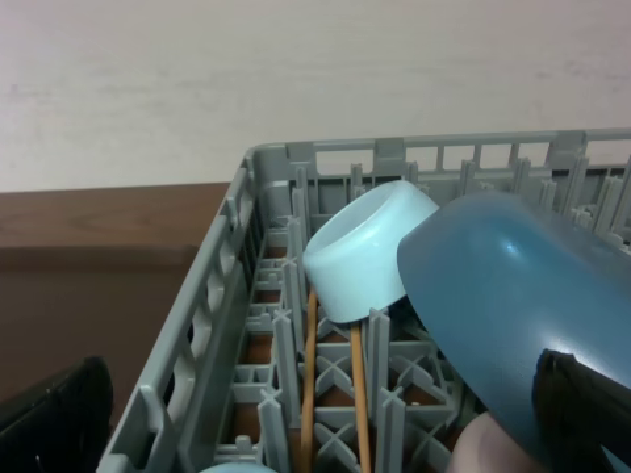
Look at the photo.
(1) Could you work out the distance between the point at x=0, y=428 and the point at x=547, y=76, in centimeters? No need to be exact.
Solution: 65 centimeters
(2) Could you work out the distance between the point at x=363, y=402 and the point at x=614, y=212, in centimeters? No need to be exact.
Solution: 35 centimeters
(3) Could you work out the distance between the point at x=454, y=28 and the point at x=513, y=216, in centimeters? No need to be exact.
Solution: 44 centimeters
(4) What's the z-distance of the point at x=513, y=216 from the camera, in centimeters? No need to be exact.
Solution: 18 centimeters
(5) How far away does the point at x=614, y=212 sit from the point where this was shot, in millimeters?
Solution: 433 millimeters
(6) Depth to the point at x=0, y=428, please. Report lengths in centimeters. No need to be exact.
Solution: 6 centimeters
